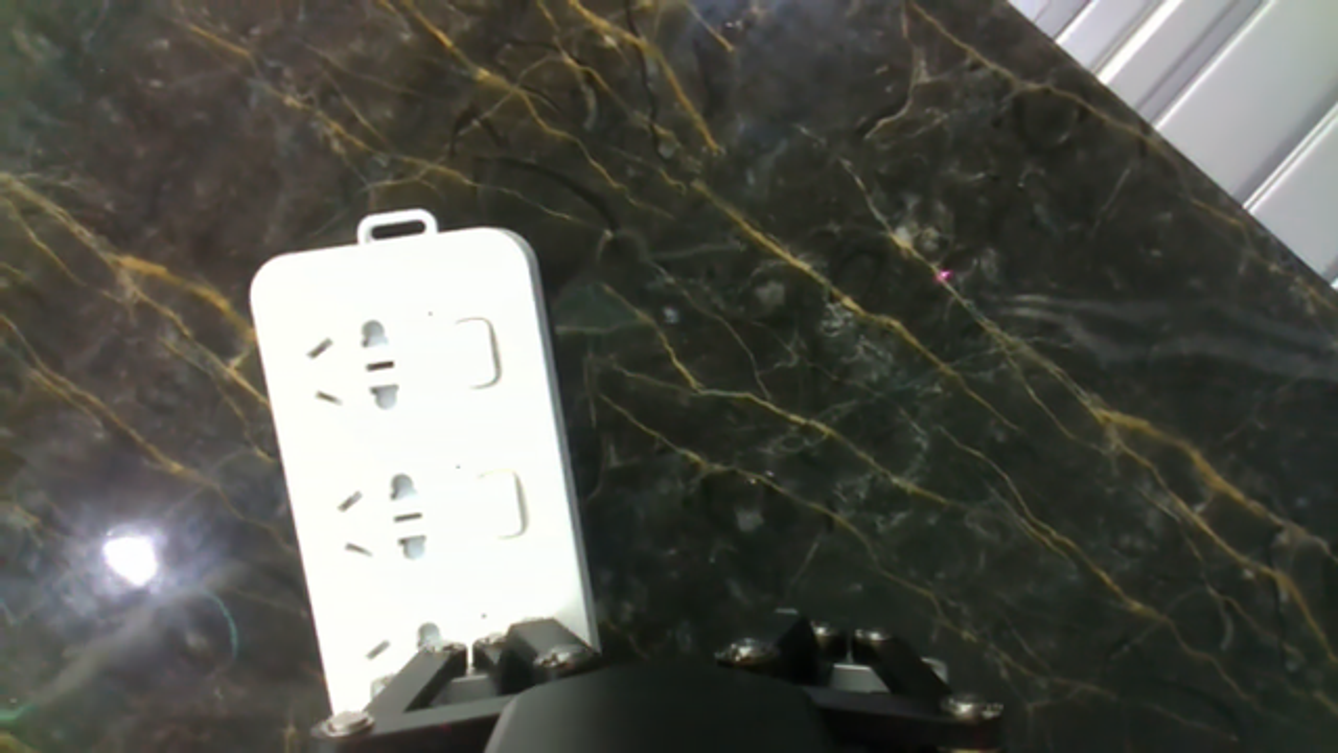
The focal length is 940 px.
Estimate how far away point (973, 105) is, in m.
0.28
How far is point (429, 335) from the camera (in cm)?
25.1
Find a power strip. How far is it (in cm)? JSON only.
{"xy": [402, 331], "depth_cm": 25.0}
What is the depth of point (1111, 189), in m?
0.29
